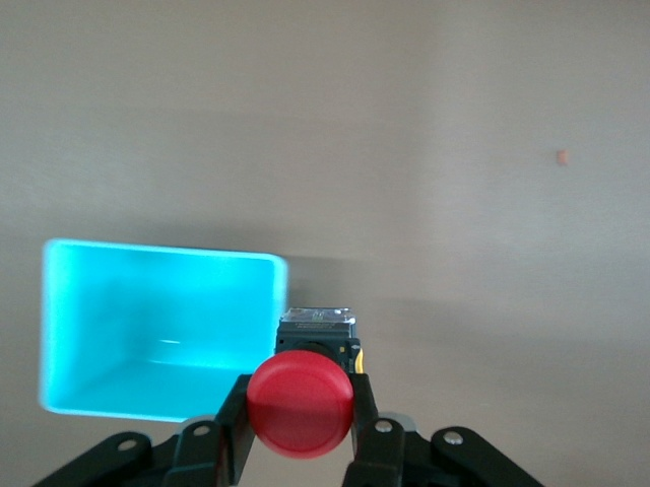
* **the cyan box camera range (millimeters):** 306
* **breadth of the red button (millimeters):** 36
